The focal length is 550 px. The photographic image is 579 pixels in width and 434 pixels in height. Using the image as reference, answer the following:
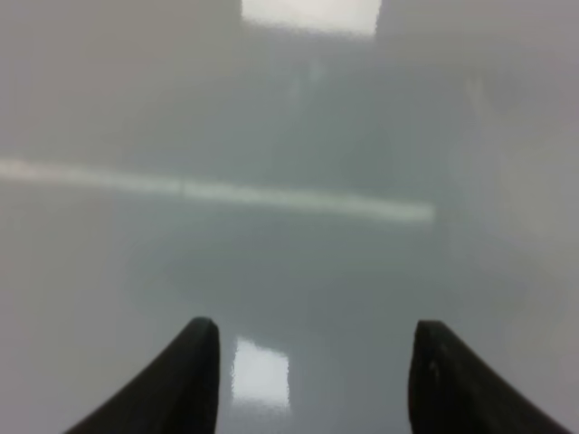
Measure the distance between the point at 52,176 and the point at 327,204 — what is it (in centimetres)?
16.8

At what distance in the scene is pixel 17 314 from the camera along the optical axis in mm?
321

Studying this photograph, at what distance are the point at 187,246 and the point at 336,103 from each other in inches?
4.95

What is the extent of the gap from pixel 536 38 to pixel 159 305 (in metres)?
0.275

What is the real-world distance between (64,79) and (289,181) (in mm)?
149

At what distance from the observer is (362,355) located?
32.6cm

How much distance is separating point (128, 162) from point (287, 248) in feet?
0.362

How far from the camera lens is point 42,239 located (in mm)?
334

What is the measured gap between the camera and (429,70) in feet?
1.094

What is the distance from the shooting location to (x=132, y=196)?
337 millimetres

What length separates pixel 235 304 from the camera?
33.2 centimetres

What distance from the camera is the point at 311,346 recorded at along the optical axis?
0.329 m

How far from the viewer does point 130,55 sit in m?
0.336

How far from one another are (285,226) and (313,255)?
2.4cm

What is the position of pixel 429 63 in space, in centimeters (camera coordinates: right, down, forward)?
(8.1, -9.5, 33.3)

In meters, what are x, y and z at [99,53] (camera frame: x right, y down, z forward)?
(-0.118, -0.101, 0.336)

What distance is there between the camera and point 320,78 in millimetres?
336

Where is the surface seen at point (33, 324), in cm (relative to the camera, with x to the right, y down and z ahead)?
(-15.3, 6.1, 32.6)
